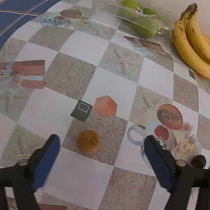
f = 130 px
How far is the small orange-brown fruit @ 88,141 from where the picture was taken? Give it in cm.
around 13.1 cm

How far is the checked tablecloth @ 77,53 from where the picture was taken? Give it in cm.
around 19.6 cm

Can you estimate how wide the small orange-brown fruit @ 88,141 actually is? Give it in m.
around 0.025 m

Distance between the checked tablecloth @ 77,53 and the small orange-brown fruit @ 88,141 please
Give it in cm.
around 13.7 cm

